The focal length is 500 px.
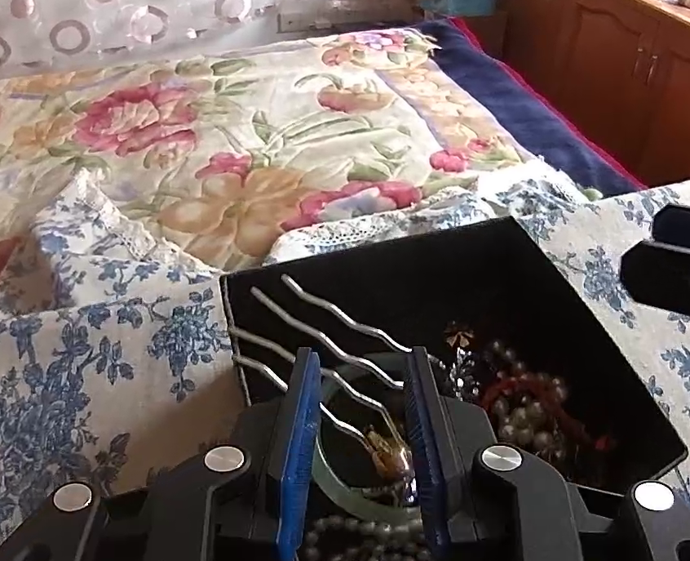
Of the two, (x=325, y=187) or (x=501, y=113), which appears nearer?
(x=325, y=187)

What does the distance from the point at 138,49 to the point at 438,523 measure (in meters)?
2.041

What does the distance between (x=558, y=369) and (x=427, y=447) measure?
0.123 metres

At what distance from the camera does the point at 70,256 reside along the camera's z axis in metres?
0.561

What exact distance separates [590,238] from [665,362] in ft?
0.320

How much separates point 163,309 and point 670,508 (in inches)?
8.95

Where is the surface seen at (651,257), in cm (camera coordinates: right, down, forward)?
(8.9, -0.5, 12.6)

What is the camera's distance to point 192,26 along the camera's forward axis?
67.63 inches

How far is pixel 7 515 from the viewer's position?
0.522 ft

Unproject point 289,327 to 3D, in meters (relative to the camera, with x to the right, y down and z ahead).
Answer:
(-0.020, 0.017, 0.186)

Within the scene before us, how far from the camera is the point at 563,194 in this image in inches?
30.94

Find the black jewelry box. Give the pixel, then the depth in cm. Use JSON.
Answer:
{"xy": [594, 332], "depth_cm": 17.0}

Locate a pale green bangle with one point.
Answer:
[344,487]

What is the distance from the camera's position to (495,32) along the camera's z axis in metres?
1.641

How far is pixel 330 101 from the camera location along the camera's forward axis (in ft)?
3.273

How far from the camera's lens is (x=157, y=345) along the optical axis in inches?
8.89

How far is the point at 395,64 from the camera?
114.2 centimetres

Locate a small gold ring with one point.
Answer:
(387,451)

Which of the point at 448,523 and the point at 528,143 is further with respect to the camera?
the point at 528,143

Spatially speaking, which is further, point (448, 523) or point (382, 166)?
point (382, 166)
